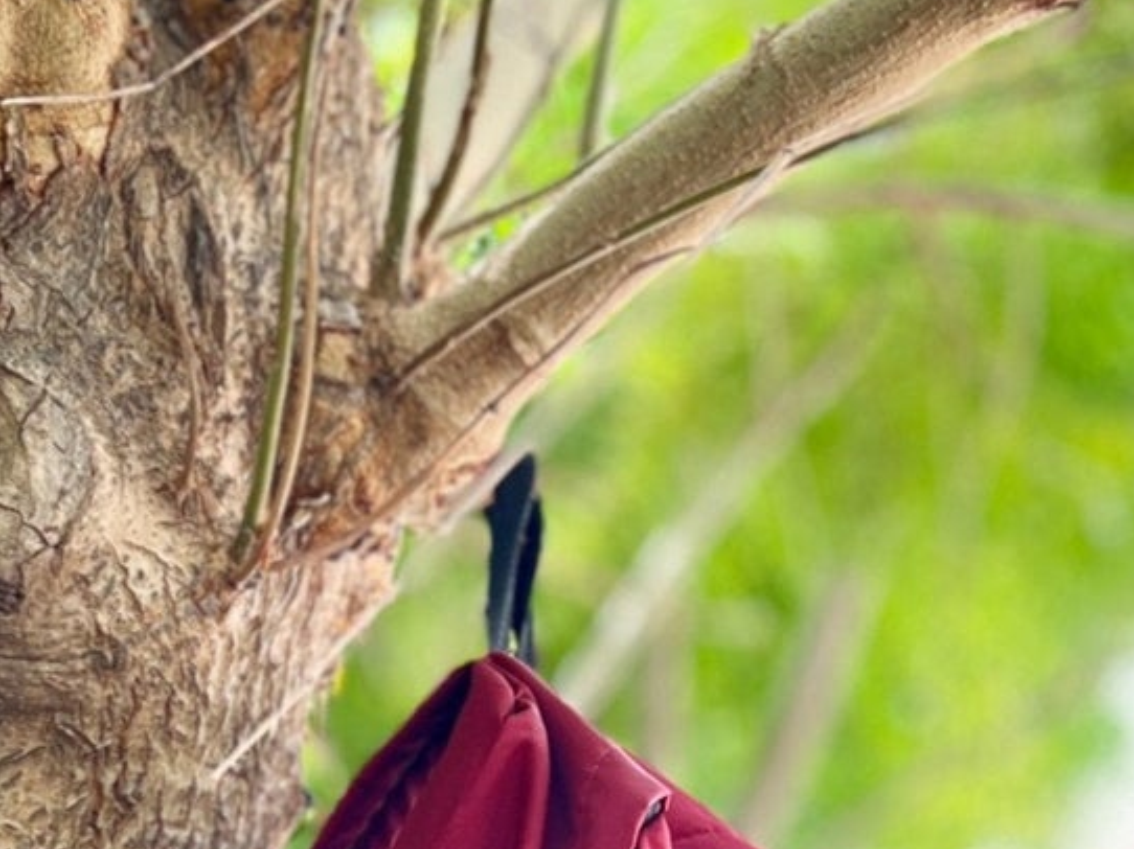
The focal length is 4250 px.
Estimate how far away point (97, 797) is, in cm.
140.1
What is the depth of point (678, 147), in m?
1.412
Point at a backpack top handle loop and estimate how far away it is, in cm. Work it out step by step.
Position in the image: (515, 561)
Opposite edges: (511, 653), (519, 456)
Span in the image = √((519 - 511)² + (653 - 456)²) = 197 px
True span ≈ 7.0 cm
Distance from the camera = focal length × true span / span in the image = 4250 × 7.0 / 197 = 151.0 cm
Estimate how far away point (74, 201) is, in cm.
144.3
